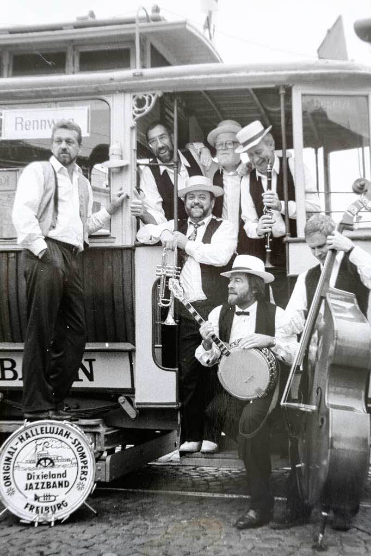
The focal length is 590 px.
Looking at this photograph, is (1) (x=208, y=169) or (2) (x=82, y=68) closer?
(1) (x=208, y=169)

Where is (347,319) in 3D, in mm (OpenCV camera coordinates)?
(925, 237, 3367)

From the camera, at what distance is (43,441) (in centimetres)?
376

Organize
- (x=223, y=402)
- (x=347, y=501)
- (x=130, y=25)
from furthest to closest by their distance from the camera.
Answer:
1. (x=130, y=25)
2. (x=223, y=402)
3. (x=347, y=501)

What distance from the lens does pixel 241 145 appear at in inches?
158

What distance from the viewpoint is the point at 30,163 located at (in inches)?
158

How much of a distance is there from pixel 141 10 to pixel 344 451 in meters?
3.34

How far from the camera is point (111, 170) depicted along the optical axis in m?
4.04

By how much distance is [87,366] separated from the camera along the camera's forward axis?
4062 millimetres

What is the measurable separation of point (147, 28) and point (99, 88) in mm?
799

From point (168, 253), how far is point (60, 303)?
0.80 metres

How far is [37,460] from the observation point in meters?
3.75

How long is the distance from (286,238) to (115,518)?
211 cm

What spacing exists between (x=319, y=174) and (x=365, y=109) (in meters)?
0.50

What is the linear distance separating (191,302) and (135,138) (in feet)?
3.91

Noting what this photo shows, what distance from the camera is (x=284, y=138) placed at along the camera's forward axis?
151 inches

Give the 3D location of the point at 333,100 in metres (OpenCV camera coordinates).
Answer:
(0.96, -1.16, 3.83)

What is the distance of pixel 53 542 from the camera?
11.2 ft

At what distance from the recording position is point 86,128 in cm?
404

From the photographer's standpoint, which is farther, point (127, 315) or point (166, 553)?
point (127, 315)

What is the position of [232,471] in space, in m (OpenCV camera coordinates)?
(0.37, 1.55, 4.74)

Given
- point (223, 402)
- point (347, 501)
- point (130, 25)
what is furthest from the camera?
point (130, 25)
